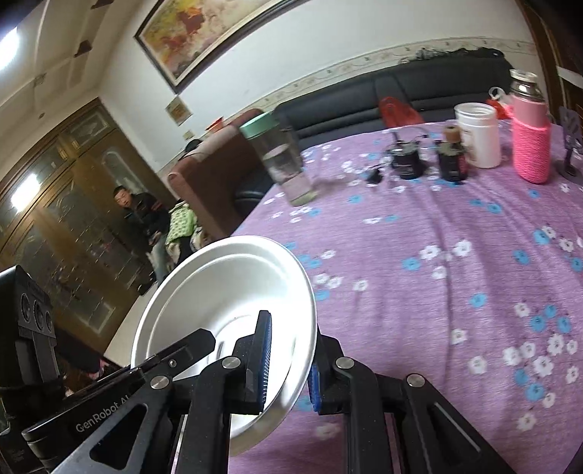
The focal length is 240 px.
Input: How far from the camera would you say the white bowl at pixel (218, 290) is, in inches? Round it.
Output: It's roughly 6in from the lens.
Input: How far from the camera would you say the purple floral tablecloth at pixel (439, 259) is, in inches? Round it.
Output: It's roughly 10in from the lens.
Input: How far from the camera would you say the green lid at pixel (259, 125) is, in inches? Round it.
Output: It's roughly 16in from the lens.
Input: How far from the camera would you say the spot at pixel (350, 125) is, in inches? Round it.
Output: It's roughly 53in from the lens.
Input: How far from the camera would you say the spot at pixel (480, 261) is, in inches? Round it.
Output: It's roughly 8in from the lens.
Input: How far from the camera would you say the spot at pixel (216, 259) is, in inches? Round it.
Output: It's roughly 6in from the lens.
